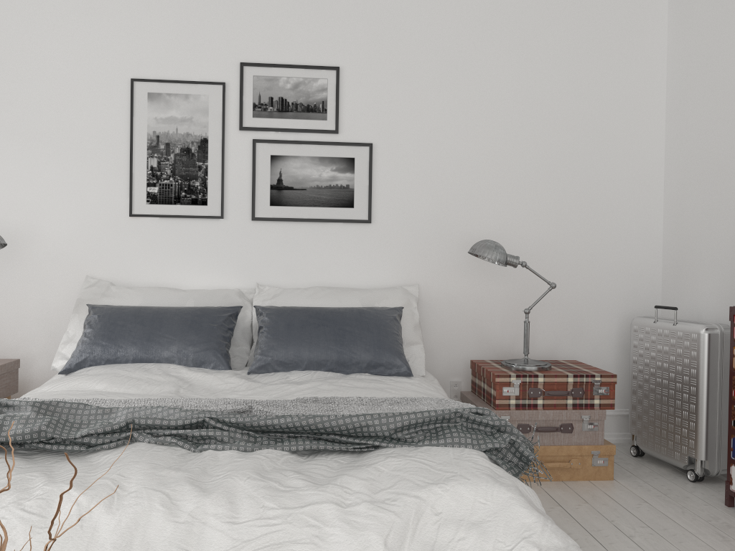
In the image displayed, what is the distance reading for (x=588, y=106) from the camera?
401 cm

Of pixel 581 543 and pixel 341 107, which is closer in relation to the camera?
pixel 581 543

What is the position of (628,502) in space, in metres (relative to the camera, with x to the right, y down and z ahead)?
(1.23, 1.07, 3.00)

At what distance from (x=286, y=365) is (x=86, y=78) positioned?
210 centimetres

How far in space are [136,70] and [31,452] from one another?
2.52 m

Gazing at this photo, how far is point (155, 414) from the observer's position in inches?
83.0

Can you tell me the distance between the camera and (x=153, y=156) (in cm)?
376

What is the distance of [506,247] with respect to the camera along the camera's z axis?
3.97m

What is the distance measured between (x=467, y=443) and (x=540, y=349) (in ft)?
7.14

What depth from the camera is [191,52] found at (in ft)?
12.4

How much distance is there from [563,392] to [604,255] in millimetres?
1176

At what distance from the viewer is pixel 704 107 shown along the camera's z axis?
365cm

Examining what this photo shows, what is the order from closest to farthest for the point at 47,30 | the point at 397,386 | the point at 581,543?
the point at 581,543
the point at 397,386
the point at 47,30

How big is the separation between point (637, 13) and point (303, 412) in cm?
338

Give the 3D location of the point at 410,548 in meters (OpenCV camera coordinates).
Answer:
(0.11, 0.67, 1.57)

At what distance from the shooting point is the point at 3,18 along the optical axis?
3674 mm

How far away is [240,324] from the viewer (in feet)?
11.6

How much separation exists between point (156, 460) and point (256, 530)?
427 millimetres

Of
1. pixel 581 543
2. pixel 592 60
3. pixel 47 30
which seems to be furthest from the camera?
pixel 592 60

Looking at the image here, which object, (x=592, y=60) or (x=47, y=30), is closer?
(x=47, y=30)

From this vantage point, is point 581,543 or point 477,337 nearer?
point 581,543

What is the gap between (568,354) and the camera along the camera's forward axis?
4018 millimetres

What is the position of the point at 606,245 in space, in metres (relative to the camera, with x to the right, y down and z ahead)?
(1.51, -0.19, 4.03)
